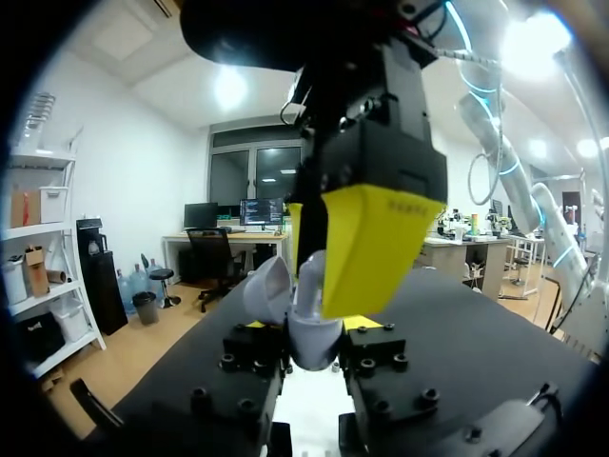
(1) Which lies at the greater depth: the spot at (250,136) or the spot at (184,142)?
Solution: spot at (250,136)
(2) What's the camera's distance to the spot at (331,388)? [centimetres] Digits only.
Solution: 18
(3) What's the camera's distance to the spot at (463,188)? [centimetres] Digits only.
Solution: 245
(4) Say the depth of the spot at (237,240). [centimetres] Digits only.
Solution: 203
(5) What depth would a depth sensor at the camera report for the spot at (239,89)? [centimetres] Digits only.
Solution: 185
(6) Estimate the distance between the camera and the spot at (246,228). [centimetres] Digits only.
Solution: 242
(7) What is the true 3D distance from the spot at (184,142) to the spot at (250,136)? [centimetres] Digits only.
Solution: 111
